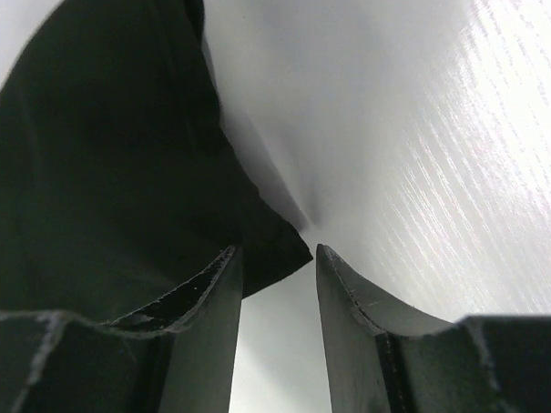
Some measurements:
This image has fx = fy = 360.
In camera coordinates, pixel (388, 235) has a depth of 156 mm.
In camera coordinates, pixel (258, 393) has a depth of 233 mm.
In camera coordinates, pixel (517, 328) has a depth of 35 mm.
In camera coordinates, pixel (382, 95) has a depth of 135 mm.
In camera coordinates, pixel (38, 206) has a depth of 193 mm.
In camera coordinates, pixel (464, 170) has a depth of 134 mm.
